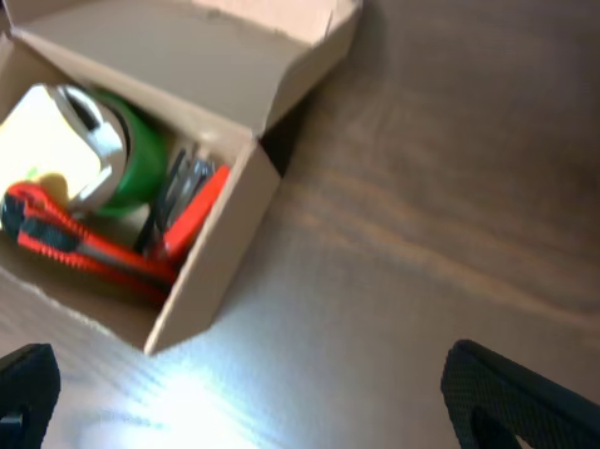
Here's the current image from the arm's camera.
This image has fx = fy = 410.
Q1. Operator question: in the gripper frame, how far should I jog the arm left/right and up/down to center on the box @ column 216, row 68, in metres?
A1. Left: 0.021 m, up: 0.054 m.

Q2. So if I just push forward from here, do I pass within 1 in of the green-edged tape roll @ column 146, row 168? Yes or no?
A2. No.

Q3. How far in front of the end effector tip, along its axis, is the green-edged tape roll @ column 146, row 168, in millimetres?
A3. 218 mm.

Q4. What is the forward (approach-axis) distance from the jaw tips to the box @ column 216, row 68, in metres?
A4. 0.202 m.

